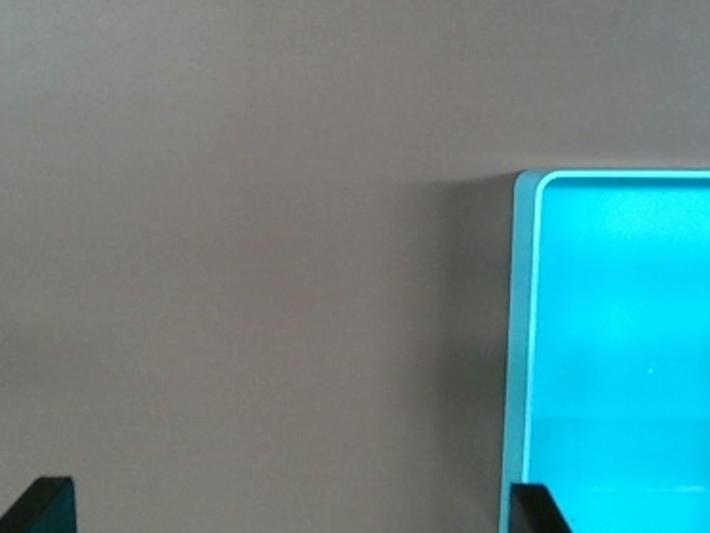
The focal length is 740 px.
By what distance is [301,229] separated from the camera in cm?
54.6

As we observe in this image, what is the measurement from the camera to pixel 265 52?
51.7cm

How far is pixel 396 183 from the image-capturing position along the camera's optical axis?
0.540 meters

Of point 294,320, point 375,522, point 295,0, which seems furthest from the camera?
point 375,522

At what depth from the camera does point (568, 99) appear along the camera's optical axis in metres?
0.528

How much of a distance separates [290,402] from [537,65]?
0.313 meters

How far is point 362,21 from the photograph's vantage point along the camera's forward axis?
0.513 meters

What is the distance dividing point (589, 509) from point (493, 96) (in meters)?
0.337

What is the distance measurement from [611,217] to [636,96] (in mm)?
90

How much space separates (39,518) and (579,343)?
49.3 centimetres

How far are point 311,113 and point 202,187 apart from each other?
0.096 metres

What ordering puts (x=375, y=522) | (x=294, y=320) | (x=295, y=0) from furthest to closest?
1. (x=375, y=522)
2. (x=294, y=320)
3. (x=295, y=0)

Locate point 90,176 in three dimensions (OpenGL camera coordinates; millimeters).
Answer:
(-194, 67, -535)

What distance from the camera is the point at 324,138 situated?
1.742ft

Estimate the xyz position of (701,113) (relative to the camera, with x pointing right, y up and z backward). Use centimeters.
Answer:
(25.2, 11.2, -53.1)

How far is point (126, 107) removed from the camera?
0.524 m

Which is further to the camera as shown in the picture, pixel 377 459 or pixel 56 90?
pixel 377 459

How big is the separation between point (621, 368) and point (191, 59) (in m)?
0.398

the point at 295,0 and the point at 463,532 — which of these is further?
the point at 463,532

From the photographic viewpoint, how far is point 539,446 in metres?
0.588

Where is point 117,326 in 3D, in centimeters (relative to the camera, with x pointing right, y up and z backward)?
(-18.1, -4.5, -56.0)

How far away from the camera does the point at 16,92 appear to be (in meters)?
0.520

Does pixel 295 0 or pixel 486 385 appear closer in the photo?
pixel 295 0
